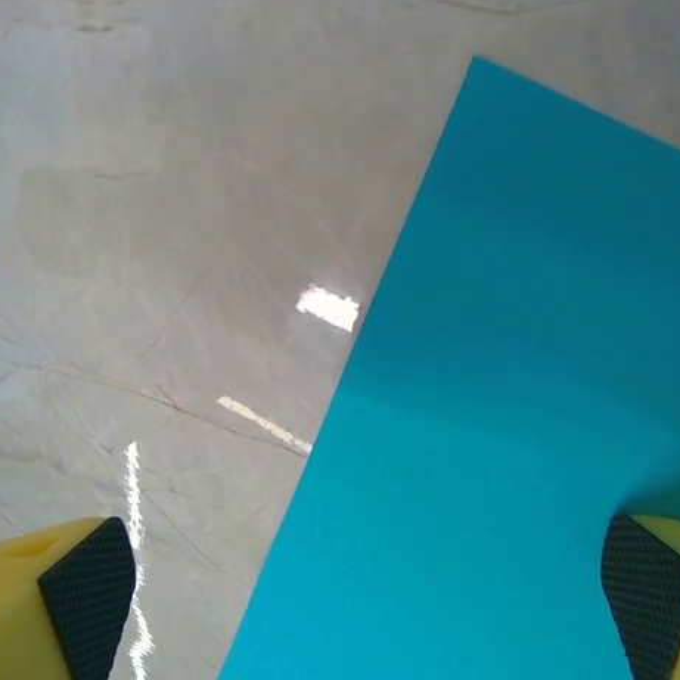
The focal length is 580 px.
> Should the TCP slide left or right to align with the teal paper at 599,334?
right
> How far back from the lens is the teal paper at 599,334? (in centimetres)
8.0
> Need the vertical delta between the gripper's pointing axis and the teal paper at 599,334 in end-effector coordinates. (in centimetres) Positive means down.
-3.6
